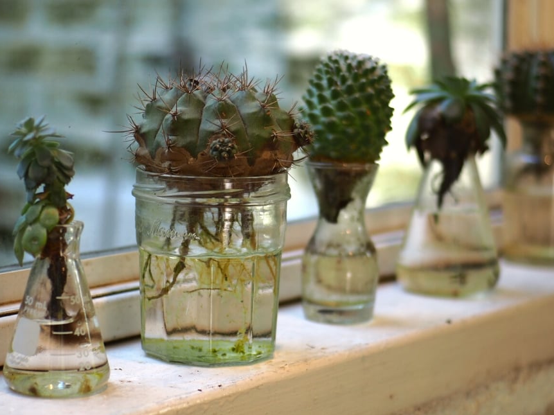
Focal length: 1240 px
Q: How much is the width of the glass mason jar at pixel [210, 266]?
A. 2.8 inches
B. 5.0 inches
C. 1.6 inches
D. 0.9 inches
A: A
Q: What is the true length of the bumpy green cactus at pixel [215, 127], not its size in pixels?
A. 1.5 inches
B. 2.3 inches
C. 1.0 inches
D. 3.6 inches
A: D
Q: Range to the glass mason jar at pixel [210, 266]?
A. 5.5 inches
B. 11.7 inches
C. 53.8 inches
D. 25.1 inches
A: D
